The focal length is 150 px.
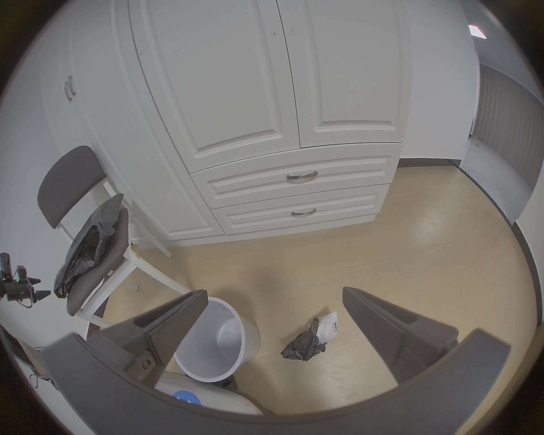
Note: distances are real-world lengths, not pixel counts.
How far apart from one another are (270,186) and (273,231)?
0.272 m

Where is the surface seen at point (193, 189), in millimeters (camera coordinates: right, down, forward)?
(-308, -114, 532)

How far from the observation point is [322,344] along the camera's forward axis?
36.3cm

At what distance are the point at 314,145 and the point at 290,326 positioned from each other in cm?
64.0

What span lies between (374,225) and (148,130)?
3.512ft

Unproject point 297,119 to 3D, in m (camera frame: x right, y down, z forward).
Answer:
(0.076, -0.284, 0.371)

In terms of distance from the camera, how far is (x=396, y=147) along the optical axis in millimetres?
403

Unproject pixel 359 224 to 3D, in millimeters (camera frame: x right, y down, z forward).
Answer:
(471, 34, 717)

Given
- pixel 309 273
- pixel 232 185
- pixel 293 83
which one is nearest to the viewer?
pixel 293 83

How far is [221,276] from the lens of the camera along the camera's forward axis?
2.194ft

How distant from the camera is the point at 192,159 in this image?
0.443 m

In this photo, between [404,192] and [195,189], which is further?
[404,192]

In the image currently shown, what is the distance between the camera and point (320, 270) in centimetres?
60.1

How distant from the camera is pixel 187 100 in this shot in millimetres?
309

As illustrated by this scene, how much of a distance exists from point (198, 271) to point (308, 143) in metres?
0.780

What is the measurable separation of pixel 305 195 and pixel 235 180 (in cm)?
27.8

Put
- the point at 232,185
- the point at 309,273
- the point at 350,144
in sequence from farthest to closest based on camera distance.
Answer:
the point at 309,273
the point at 232,185
the point at 350,144

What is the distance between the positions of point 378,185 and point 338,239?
1.028 ft

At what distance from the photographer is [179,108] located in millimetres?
320

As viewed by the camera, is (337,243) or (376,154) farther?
(337,243)

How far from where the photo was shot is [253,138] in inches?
16.18

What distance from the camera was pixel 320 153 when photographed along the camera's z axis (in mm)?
440

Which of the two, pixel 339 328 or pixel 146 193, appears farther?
pixel 146 193
